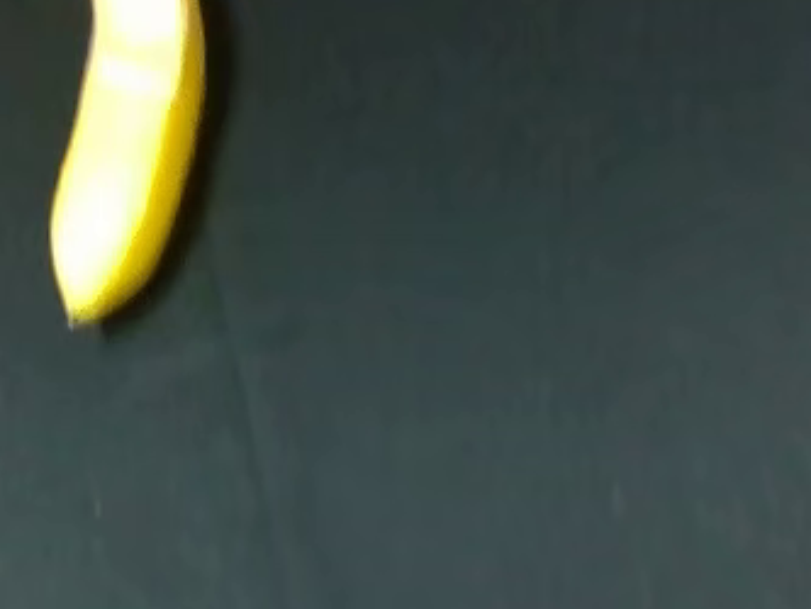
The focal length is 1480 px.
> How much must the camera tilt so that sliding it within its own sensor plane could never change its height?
23 degrees
